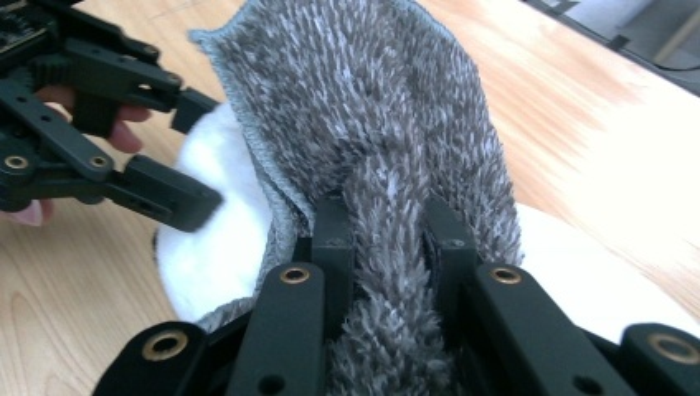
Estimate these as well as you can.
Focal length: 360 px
<question>The surface at 461,263 and the surface at 288,380: distance (m)?</question>
<answer>0.043 m.</answer>
<question>Checking: how far is the surface at 461,263 from my camera right now (m)?</question>
<answer>0.075 m.</answer>
<question>Compute the depth of the surface at 537,136 in camera coordinates. In m, please.</question>
<answer>0.272 m.</answer>
